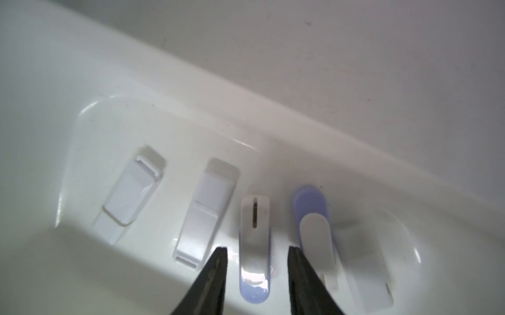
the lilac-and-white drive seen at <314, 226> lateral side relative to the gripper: right
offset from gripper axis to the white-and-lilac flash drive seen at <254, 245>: 0.001 metres to the right and 0.001 metres up
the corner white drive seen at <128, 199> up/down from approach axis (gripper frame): 0.017 metres up
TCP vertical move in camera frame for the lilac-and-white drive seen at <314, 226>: up
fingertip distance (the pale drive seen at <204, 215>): 0.036 metres
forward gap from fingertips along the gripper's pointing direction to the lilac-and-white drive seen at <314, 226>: 0.007 metres
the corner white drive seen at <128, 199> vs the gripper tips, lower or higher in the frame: higher
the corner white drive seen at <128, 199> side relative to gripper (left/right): left
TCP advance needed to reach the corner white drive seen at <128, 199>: 0.024 metres
